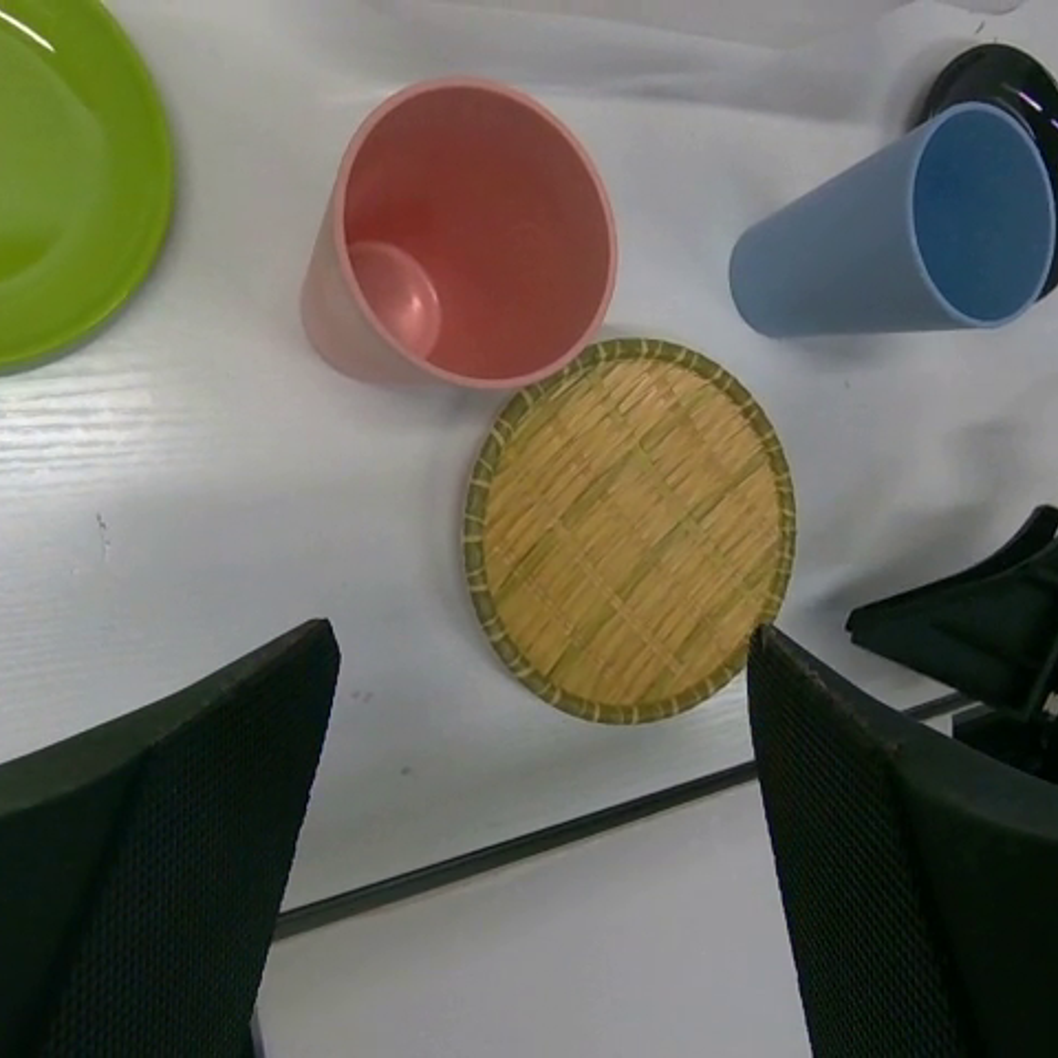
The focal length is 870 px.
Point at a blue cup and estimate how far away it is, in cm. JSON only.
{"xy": [959, 263], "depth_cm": 38.8}
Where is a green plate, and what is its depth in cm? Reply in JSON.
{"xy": [20, 155], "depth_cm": 29.8}
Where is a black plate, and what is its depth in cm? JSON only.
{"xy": [999, 76], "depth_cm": 50.0}
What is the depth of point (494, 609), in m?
0.38
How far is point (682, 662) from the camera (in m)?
0.42
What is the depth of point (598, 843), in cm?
41.8
